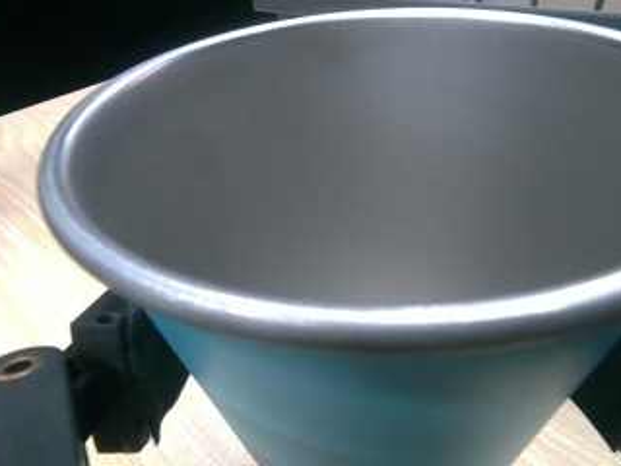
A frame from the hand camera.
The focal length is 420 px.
1. What's the as-the-crow-flies distance from point (37,274) to point (373,119)? Answer in cm. Tell me briefly.
Straight-line distance, point (37,274) to point (373,119): 19.9 cm.
2. What depth does the camera see the cup near (400,195) at? Answer in cm. Use a full sentence. It may not be in the frame, in which case answer NOT_FOUND.
In camera coordinates, the cup near (400,195) has a depth of 9.6 cm.
